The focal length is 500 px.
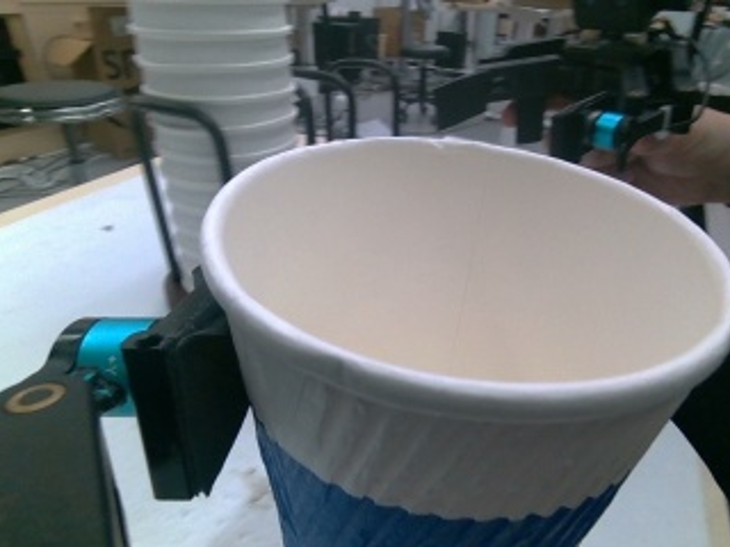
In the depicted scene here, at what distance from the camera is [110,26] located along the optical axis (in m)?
2.242

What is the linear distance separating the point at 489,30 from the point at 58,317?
4.165m

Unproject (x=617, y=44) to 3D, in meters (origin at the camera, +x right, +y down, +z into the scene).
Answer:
(0.128, -0.117, 0.241)

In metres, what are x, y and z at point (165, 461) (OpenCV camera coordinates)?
(-0.030, 0.029, 0.077)

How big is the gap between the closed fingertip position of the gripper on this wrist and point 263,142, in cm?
18.4

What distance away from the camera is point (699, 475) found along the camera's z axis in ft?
0.697

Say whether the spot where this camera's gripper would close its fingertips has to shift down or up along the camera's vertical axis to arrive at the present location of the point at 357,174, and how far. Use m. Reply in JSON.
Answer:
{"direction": "up", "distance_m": 0.026}

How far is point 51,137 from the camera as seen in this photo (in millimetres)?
2566

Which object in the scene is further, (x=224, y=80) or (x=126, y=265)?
(x=126, y=265)

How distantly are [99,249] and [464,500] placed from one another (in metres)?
0.395

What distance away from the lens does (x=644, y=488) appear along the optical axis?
8.15 inches

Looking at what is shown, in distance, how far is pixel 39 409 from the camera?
6.3cm

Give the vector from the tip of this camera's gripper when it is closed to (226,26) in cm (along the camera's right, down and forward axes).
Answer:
(-8.2, -12.1, 11.9)

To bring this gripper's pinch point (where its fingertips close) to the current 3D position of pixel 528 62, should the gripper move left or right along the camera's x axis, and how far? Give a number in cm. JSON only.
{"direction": "right", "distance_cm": 7.2}

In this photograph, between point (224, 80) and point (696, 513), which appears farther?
point (224, 80)

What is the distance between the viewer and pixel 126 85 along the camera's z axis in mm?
2369

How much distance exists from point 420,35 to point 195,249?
4.113m

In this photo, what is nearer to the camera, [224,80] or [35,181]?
[224,80]

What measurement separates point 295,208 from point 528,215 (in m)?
0.044

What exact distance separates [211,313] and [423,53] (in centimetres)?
332.9

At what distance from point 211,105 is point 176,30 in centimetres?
3.4

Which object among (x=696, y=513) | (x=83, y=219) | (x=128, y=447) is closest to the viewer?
(x=696, y=513)

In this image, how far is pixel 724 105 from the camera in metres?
2.223

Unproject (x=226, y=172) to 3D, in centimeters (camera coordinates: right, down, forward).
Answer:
(-6.8, -5.1, 25.3)

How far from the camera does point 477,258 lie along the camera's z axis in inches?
3.88

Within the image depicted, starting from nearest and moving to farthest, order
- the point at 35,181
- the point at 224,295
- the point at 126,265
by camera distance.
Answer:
the point at 224,295 → the point at 126,265 → the point at 35,181

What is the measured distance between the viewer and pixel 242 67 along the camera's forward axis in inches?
9.44
